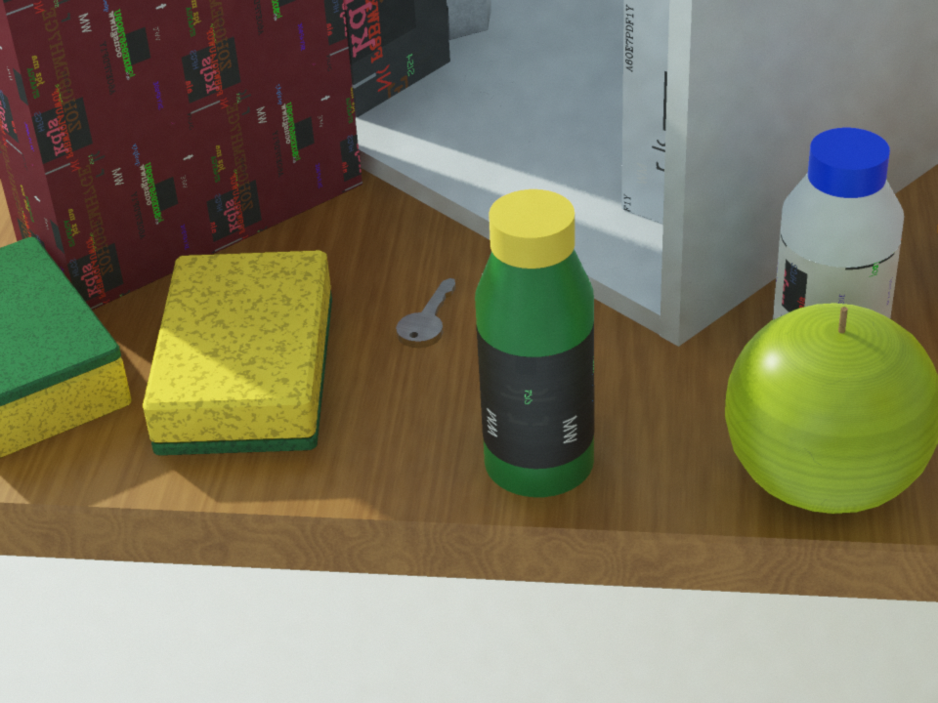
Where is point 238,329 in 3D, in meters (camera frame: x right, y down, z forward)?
(-0.094, -0.009, 0.698)

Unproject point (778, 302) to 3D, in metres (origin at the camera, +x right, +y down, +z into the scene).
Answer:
(0.126, -0.020, 0.696)

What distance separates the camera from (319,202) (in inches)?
32.00

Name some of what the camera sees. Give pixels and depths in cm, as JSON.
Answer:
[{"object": "sponge", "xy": [240, 354], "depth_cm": 68.5}, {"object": "key", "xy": [425, 321], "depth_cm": 73.4}]

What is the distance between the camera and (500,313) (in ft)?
1.98

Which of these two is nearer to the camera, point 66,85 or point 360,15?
point 66,85

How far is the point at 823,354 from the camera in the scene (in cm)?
59.9

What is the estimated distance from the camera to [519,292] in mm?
597

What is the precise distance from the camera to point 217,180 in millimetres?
766

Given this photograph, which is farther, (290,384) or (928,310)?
(928,310)

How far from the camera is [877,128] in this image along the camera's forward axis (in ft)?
2.49

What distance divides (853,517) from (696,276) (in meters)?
0.13

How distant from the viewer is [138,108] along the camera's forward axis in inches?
28.36

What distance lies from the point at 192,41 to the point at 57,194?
0.284 ft

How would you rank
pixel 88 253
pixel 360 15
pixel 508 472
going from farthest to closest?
1. pixel 360 15
2. pixel 88 253
3. pixel 508 472

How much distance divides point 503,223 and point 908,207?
0.28m

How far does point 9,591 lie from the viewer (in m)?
1.74

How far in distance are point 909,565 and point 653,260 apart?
0.19 metres
